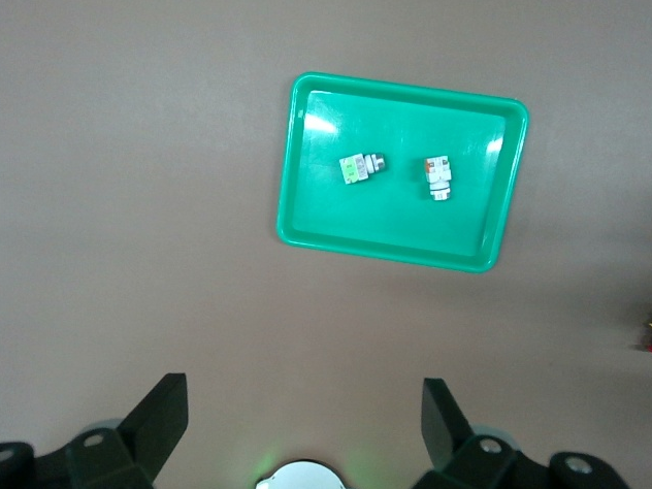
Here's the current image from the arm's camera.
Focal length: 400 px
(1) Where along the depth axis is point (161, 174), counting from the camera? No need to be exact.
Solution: 63 centimeters.
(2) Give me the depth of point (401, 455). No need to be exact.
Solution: 71 centimeters.
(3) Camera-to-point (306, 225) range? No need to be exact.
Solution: 63 centimeters.
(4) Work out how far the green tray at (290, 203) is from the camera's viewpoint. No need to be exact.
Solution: 62 centimeters.
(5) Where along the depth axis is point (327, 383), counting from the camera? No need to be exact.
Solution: 69 centimeters.
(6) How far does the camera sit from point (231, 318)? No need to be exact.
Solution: 68 centimeters.
